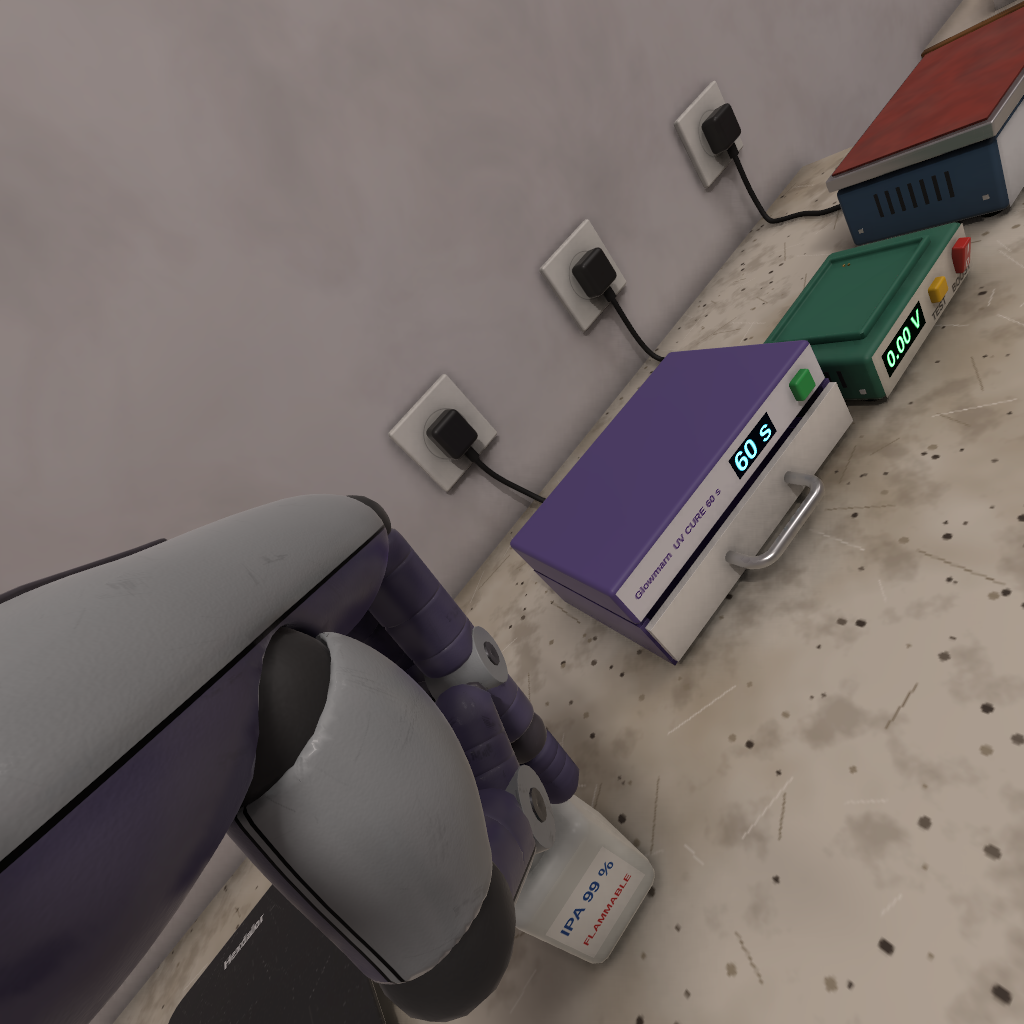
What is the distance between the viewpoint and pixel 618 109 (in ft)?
1.980

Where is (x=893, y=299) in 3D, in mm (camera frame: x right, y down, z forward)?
(273, -152, 395)

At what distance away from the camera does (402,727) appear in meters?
0.080

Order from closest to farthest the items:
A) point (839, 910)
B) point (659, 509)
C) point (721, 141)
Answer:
point (839, 910) < point (659, 509) < point (721, 141)

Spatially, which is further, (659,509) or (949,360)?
(949,360)

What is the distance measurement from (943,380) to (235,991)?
653 millimetres

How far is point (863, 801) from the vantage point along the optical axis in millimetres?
251

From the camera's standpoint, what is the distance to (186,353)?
0.437m

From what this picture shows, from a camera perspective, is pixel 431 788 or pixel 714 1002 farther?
pixel 714 1002

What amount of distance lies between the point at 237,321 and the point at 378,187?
174 mm

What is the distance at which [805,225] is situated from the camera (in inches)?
25.46

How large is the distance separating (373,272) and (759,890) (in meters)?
0.520

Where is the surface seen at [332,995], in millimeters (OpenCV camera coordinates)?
(-110, 297, 339)

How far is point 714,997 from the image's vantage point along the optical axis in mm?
239

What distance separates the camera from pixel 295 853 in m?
0.073

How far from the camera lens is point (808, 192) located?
699 mm

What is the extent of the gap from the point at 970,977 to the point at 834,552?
206 millimetres

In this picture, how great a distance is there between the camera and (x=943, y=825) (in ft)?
0.752

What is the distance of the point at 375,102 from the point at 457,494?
0.356 metres

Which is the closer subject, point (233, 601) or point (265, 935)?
point (233, 601)

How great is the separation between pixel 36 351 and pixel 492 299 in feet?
1.230

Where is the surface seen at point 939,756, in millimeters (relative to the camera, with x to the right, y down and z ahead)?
(190, 109, 245)

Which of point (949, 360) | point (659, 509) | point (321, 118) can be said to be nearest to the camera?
point (659, 509)
